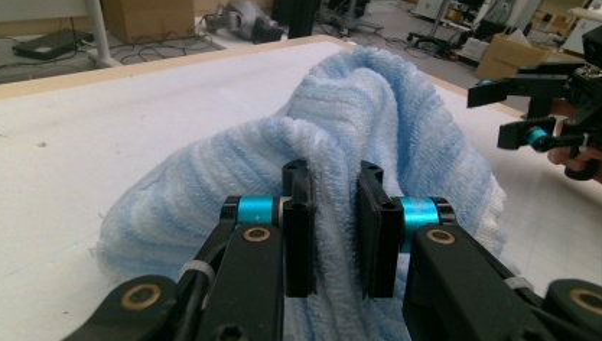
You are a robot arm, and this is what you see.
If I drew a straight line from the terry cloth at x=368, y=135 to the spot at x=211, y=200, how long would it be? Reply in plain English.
A straight line from the terry cloth at x=368, y=135 to the spot at x=211, y=200 would be 6.7 centimeters long.
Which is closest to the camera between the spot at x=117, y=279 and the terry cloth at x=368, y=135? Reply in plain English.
Of the spot at x=117, y=279 and the terry cloth at x=368, y=135, the lower depth value goes to the terry cloth at x=368, y=135.
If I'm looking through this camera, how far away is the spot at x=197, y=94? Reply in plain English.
The spot at x=197, y=94 sits 36.3 centimeters from the camera.
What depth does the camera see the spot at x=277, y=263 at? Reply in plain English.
The spot at x=277, y=263 lies at roughly 6.1 centimeters from the camera.
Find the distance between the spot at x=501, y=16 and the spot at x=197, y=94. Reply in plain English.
The 3D distance between the spot at x=501, y=16 and the spot at x=197, y=94 comes to 358.8 centimeters.
